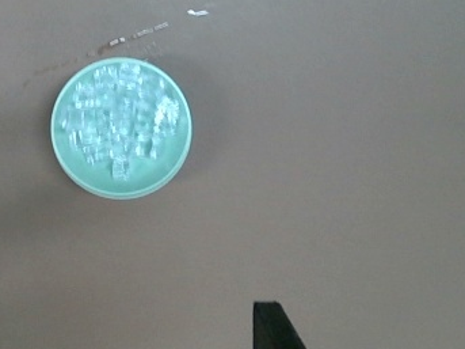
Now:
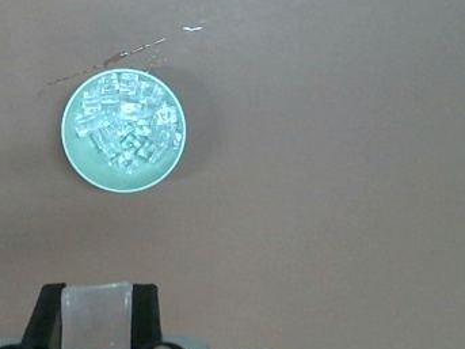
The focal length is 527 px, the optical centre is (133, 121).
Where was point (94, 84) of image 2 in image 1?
[87, 77]
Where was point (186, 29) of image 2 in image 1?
[190, 13]
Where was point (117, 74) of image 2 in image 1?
[113, 65]
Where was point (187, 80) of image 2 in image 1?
[191, 71]
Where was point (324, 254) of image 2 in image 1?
[337, 260]
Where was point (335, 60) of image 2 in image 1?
[354, 49]
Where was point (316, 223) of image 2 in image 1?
[329, 227]
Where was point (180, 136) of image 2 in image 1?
[185, 133]
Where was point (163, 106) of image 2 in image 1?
[164, 101]
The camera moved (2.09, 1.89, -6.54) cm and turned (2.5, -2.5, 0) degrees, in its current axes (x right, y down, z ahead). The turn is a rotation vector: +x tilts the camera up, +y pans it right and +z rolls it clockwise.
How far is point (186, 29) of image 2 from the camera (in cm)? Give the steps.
Match in image 1: (190, 13)
Lens distortion: small
With the camera's turn undone = (190, 13) rotated by (-2.5, 2.5, 0) degrees = (213, 36)
Parallax in x = 213 − 186 = 27 px
Pixels from centre = 213 − 133 = 80 px
Depth = (focal length × move right − pixels from centre × move ahead) ÷ parallax = (527 × 2.09 − 80 × (-6.54)) ÷ 27 = (1101.43 − (-523.2)) ÷ 27 = 1624.63 ÷ 27 = 60.2 cm
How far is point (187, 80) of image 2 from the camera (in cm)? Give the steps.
Match in image 1: (191, 71)
Lens distortion: small
With the camera's turn undone = (191, 71) rotated by (-2.5, 2.5, 0) degrees = (214, 94)
Parallax in x = 214 − 187 = 27 px
Pixels from centre = 214 − 133 = 81 px
Depth = (focal length × move right − pixels from centre × move ahead) ÷ parallax = (527 × 2.09 − 81 × (-6.54)) ÷ 27 = (1101.43 − (-529.74)) ÷ 27 = 1631.17 ÷ 27 = 60.4 cm
